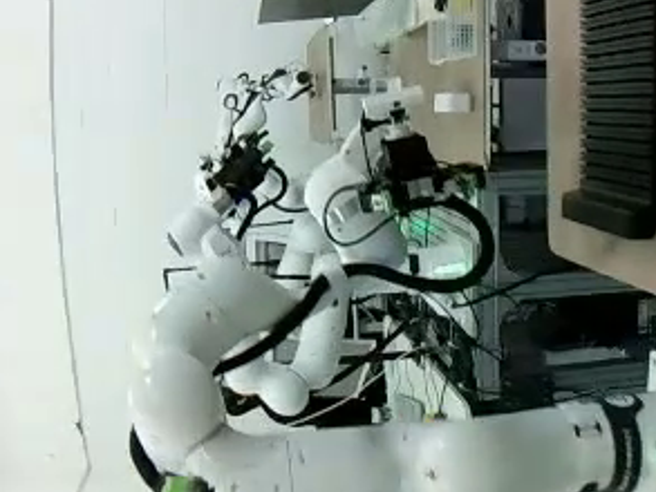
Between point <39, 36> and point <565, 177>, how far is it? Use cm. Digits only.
463
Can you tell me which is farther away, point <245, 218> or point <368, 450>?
point <245, 218>
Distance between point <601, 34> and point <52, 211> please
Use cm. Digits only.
478
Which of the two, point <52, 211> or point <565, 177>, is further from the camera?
point <52, 211>
